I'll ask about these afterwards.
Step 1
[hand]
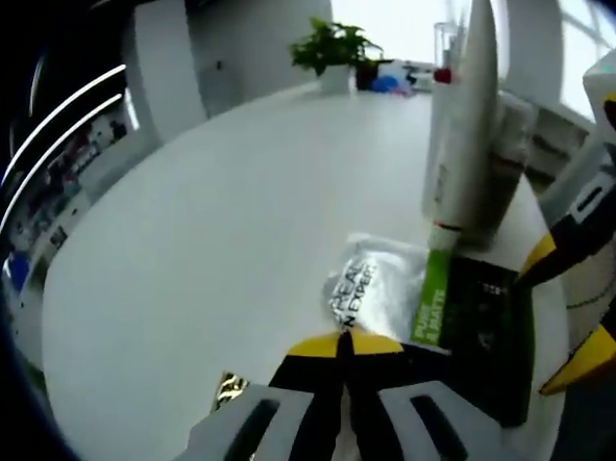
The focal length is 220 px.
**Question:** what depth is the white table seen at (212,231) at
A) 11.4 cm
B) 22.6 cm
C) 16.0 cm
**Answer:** B

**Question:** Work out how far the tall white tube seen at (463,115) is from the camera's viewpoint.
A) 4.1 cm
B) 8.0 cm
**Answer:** B

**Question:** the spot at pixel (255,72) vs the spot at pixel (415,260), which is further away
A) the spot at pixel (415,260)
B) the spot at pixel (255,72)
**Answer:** B

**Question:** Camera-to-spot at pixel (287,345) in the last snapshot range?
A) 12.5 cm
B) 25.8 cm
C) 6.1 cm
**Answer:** A

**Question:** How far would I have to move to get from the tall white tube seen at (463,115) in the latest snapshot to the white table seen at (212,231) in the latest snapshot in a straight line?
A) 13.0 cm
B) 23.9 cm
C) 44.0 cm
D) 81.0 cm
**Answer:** B

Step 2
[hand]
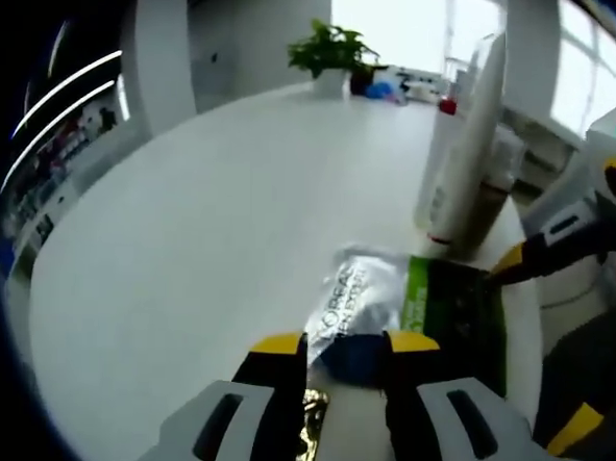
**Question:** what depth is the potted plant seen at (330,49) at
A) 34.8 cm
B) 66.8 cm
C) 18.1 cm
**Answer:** B

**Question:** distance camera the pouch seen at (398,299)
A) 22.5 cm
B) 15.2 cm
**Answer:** B

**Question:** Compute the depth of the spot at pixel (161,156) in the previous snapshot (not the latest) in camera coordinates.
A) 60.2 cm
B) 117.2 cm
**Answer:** A

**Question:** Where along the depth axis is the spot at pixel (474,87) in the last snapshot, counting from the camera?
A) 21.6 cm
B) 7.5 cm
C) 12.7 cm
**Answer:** B

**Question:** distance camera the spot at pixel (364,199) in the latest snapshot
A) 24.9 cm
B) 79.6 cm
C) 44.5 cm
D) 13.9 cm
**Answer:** A

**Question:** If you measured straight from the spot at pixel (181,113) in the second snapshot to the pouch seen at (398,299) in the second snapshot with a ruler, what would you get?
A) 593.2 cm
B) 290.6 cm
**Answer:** B

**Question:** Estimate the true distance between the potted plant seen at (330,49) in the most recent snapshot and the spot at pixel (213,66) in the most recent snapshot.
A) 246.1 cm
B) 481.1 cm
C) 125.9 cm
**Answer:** A

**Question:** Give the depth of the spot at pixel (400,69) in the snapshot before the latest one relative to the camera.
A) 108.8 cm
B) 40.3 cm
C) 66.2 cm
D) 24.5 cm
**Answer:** C

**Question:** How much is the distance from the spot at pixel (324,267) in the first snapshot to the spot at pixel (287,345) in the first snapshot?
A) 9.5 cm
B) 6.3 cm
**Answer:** B

